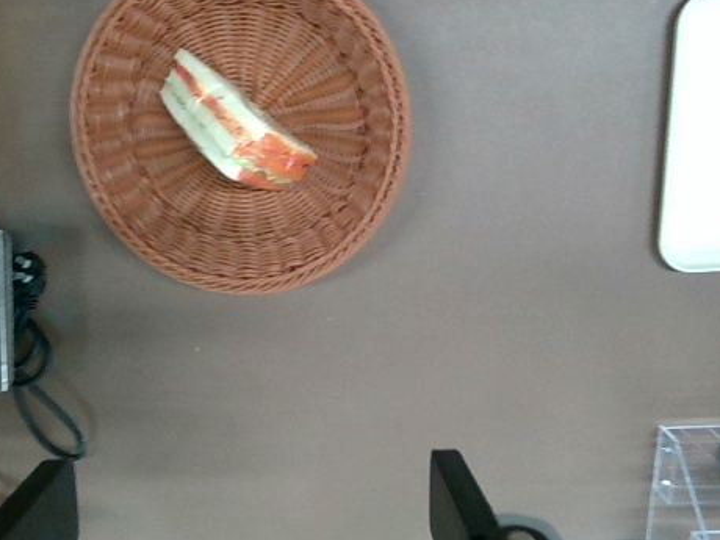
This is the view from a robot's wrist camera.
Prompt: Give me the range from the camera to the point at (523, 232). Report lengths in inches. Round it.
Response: Approximately 24 in.

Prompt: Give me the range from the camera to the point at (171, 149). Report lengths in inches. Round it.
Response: Approximately 22 in.

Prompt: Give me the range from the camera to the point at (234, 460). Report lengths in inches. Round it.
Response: Approximately 26 in.

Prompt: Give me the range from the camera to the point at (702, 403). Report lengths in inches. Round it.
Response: Approximately 26 in.

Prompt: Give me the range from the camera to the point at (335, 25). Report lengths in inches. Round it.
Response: Approximately 20 in.

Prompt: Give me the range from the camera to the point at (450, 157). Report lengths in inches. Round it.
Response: Approximately 23 in.

